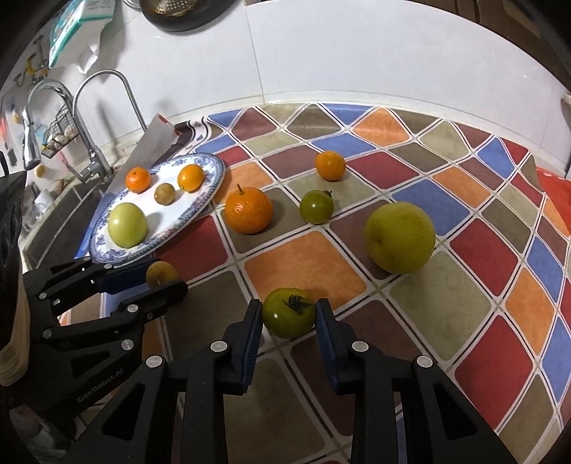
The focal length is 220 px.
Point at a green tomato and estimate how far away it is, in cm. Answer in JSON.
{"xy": [288, 309], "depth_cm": 10.7}
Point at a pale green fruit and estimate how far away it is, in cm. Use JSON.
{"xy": [399, 231], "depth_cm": 11.9}
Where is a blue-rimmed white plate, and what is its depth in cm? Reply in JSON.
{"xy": [165, 221], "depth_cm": 21.9}
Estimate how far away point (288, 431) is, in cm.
9.1
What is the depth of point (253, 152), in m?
0.29
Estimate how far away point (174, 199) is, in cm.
24.7
